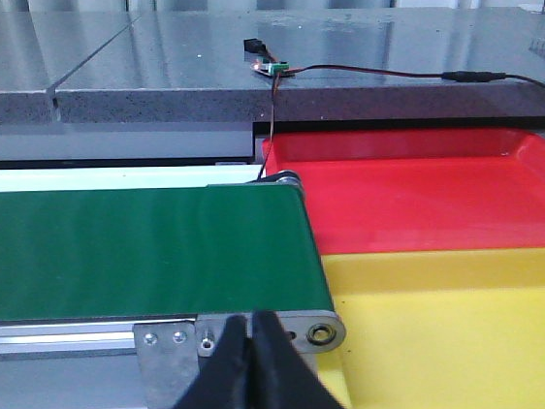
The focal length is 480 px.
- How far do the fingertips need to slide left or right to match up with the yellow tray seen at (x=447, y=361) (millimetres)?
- Right: 127 mm.
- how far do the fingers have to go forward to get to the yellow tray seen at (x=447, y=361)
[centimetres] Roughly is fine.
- 17 cm.
